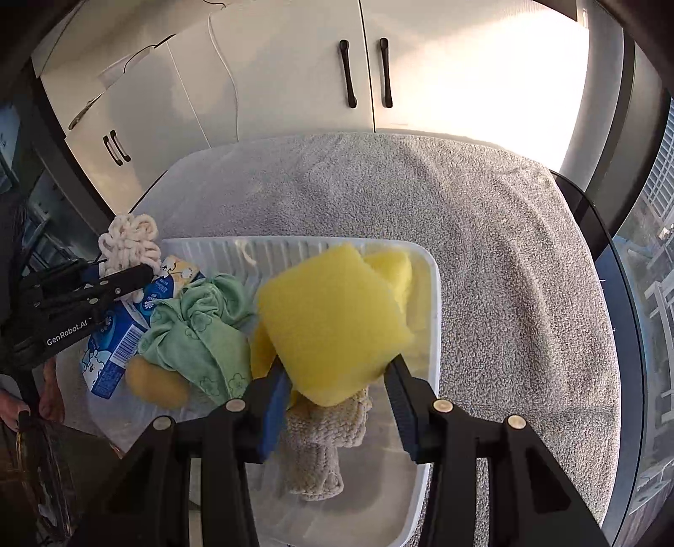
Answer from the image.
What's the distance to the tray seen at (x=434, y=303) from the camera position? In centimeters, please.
14.2 cm
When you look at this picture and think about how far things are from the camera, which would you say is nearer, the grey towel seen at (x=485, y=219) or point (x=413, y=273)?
point (x=413, y=273)
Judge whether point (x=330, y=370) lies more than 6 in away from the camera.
nope
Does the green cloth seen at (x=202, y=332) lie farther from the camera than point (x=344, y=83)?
nope
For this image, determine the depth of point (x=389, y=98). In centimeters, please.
32.6 cm
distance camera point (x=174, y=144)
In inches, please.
18.8 in
